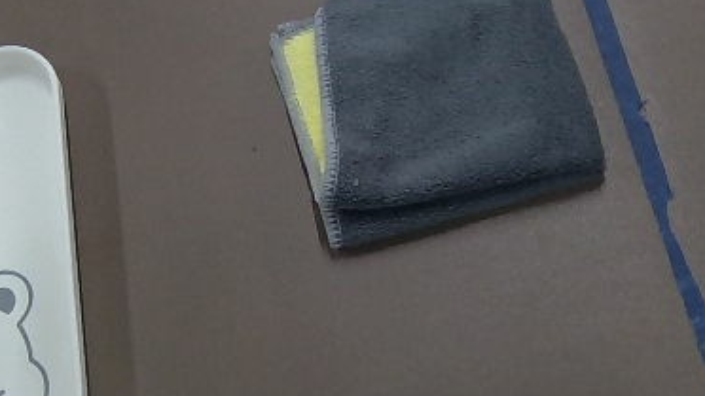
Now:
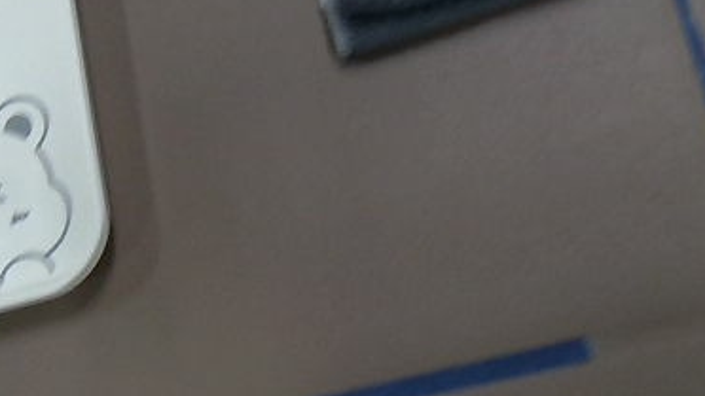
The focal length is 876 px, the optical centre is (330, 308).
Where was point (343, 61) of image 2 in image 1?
[334, 253]
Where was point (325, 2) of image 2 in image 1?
[319, 197]
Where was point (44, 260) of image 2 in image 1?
out of view
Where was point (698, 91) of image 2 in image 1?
[680, 303]
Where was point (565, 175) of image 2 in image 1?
[552, 379]
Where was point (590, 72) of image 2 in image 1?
[574, 279]
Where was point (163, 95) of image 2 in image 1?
[151, 277]
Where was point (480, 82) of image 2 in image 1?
[467, 282]
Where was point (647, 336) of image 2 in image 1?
out of view
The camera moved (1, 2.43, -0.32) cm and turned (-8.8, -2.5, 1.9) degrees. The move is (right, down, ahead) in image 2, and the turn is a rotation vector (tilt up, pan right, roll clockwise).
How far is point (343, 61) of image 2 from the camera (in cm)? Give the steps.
Same point in image 1: (334, 253)
Lens distortion: small
With the camera's turn undone = (334, 253) rotated by (8.8, 2.5, -1.9) degrees = (369, 115)
Parallax in y = 115 - 61 = 54 px
Pixels from centre = 115 - 308 = -193 px
Depth = (focal length * move down - pixels from centre * move ahead) / parallax = (876 * 2.43 - (-193) * (-0.32)) / 54 = (2128.68 - 61.76) / 54 = 2066.92 / 54 = 38.3 cm
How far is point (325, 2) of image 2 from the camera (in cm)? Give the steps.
Same point in image 1: (319, 197)
Lens distortion: small
With the camera's turn undone = (319, 197) rotated by (8.8, 2.5, -1.9) degrees = (351, 56)
Parallax in y = 56 - 2 = 54 px
Pixels from centre = 56 - 308 = -252 px
Depth = (focal length * move down - pixels from centre * move ahead) / parallax = (876 * 2.43 - (-252) * (-0.32)) / 54 = (2128.68 - 80.64) / 54 = 2048.04 / 54 = 37.9 cm
